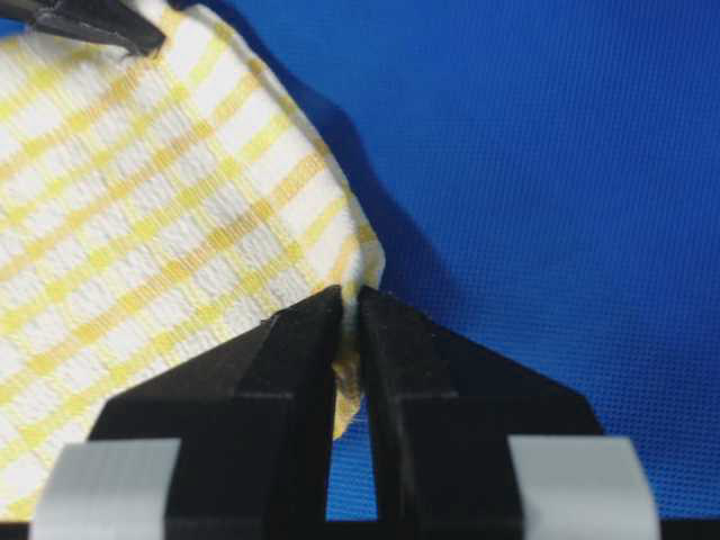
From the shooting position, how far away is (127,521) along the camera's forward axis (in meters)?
0.067

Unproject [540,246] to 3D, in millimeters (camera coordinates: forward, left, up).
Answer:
(182, -46, 8)

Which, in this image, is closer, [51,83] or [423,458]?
[423,458]

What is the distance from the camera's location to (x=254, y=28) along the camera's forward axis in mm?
199

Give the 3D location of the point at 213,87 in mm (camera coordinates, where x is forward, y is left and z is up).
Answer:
(193, 37, 51)

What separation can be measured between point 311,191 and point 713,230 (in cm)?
10.0

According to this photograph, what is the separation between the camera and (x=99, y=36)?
190 mm

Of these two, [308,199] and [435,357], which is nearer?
[435,357]

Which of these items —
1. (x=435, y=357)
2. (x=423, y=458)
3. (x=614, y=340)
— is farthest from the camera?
(x=614, y=340)

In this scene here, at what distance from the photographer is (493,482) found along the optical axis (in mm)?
73

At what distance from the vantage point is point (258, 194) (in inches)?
7.51

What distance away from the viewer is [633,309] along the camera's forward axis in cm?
17.7

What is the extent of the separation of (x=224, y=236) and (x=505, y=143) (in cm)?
7.6

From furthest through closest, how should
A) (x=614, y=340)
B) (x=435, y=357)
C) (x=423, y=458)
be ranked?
(x=614, y=340) > (x=435, y=357) > (x=423, y=458)

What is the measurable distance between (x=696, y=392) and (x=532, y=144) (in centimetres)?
7.2

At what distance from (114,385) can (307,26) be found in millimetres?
108

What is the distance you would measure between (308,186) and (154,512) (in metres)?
0.126

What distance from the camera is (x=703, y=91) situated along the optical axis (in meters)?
0.183

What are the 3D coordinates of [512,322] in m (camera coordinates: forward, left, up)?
(0.179, -0.039, -0.010)

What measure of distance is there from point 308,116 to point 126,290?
0.066m

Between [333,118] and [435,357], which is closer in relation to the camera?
[435,357]

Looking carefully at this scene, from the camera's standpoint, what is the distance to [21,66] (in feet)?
0.641

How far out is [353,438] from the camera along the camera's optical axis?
177mm
